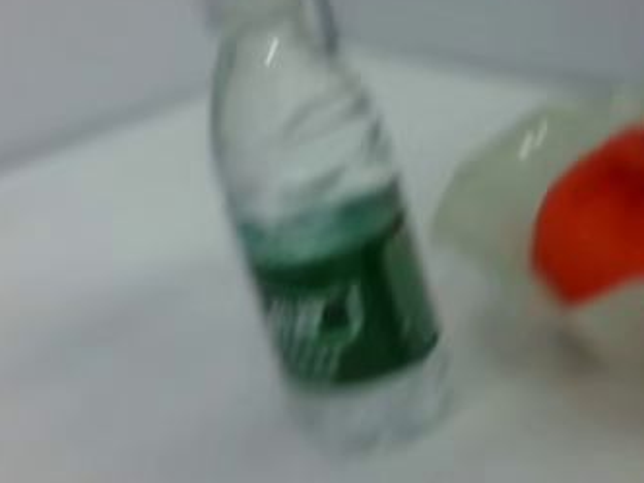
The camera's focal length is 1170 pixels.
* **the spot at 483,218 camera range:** 46.0 centimeters
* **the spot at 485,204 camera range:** 46.7 centimeters
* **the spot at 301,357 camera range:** 40.4 centimeters
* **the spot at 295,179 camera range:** 37.2 centimeters
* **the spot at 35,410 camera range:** 50.7 centimeters
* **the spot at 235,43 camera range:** 36.8 centimeters
